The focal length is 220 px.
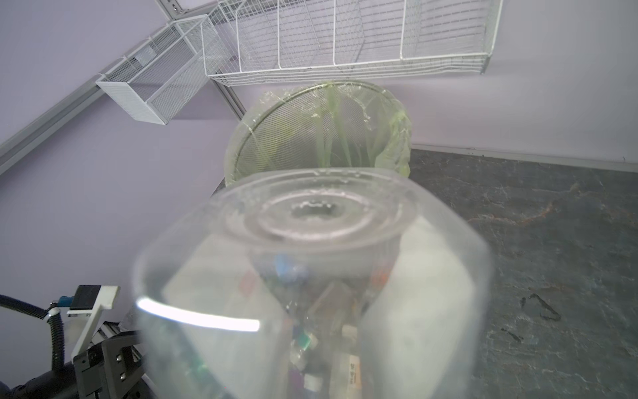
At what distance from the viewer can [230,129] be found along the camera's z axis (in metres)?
0.855

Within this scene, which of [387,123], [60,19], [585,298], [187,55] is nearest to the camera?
[387,123]

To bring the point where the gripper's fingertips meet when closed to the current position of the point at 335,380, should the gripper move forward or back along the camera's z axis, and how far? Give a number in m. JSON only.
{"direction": "back", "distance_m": 0.034}

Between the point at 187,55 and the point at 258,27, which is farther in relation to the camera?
the point at 187,55

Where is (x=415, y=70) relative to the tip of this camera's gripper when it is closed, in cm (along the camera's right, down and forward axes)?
(14.2, -22.3, 24.4)

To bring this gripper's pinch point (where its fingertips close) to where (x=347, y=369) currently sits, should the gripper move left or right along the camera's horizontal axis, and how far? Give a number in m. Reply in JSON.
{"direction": "right", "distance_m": 0.023}

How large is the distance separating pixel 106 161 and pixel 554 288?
97.1 cm

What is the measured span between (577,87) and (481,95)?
0.140 m

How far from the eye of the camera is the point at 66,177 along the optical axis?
1.662 ft

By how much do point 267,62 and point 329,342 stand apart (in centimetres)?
69.9

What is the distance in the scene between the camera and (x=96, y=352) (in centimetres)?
30.0

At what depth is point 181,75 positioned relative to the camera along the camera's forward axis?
531 mm

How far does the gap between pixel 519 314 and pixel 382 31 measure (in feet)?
1.779

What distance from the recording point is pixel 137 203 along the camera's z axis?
0.627m

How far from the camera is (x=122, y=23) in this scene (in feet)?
1.811

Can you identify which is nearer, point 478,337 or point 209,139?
point 478,337

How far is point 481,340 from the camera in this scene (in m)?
0.364

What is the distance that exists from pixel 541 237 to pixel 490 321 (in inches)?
7.13

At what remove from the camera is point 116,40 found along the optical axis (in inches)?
21.57

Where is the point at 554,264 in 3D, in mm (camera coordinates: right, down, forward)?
(404, 117, 390)

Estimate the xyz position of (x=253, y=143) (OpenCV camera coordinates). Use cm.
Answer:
(-12.2, -8.1, 39.4)

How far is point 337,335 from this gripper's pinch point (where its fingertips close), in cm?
19.8

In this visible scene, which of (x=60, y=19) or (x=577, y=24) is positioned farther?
(x=60, y=19)

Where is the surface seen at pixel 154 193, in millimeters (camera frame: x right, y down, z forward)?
(-496, 2, 660)

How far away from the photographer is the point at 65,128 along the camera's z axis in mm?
494

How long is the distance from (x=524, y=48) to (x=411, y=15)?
0.657 feet

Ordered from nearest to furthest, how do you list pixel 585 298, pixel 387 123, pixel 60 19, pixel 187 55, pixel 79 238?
pixel 387 123
pixel 585 298
pixel 60 19
pixel 79 238
pixel 187 55
